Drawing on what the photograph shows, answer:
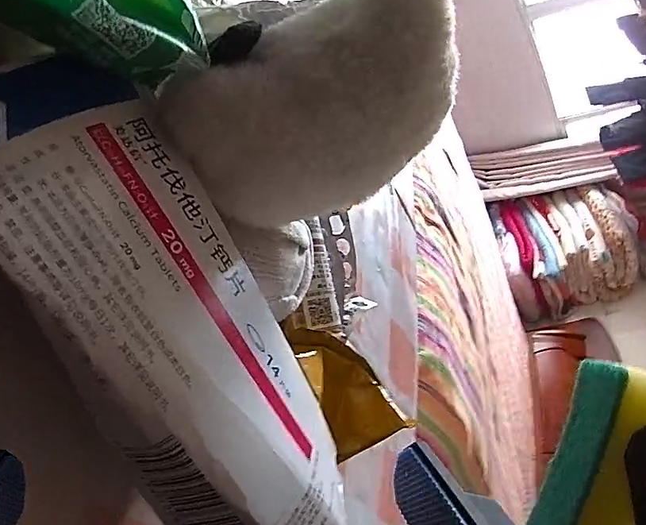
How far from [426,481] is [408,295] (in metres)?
0.37

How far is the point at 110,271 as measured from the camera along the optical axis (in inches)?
3.51

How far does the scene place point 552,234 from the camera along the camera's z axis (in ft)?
9.03

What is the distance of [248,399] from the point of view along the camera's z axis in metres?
0.11

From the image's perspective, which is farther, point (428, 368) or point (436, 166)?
point (436, 166)

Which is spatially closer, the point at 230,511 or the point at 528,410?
the point at 230,511

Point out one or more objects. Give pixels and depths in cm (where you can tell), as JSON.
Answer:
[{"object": "fluffy beige sock", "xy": [313, 110]}, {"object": "gold wrapper", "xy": [345, 403]}, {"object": "white medicine box", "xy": [147, 316], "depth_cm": 9.2}]

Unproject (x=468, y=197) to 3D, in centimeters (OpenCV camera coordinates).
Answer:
(39.1, -17.5, 125.2)

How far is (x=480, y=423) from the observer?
0.69 meters

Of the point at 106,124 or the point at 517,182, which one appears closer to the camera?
the point at 106,124

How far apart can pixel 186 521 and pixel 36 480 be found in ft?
0.13

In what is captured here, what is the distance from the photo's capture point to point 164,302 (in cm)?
9.7

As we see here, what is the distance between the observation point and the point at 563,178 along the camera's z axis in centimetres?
285.9

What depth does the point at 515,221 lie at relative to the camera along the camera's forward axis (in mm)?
2916

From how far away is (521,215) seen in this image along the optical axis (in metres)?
2.93

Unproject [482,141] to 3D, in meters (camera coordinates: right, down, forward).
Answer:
(1.088, -0.802, 3.069)

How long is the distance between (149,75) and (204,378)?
0.248 ft
